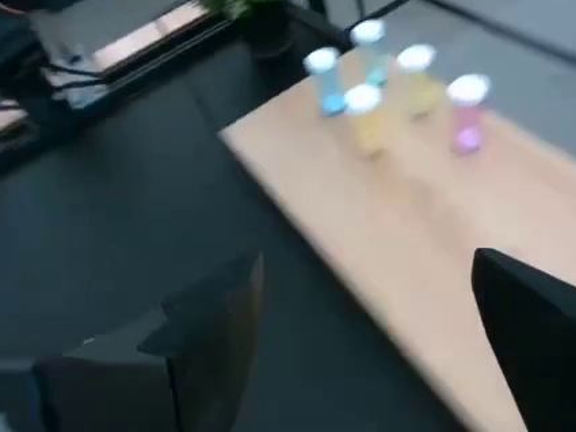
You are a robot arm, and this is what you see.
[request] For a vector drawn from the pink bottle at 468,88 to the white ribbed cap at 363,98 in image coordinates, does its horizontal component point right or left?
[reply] left
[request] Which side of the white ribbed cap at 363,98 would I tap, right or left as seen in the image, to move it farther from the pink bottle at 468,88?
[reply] right
